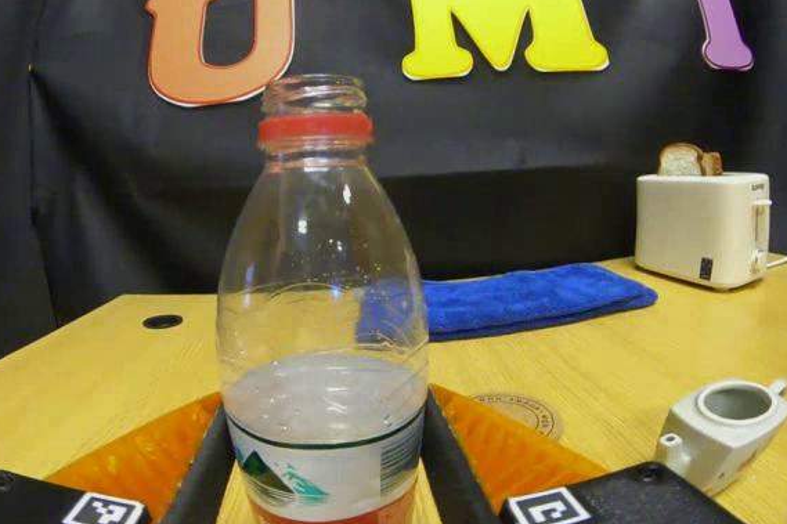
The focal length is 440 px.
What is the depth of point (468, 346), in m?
0.376
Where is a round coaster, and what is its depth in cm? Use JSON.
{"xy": [523, 408], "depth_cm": 24.9}
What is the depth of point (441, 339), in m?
0.392
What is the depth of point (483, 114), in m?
0.599
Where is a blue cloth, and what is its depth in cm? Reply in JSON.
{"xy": [548, 297], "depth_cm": 41.8}
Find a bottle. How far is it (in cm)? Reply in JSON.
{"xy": [320, 325], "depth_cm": 9.9}
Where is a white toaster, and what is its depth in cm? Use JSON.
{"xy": [701, 210], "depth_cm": 39.6}
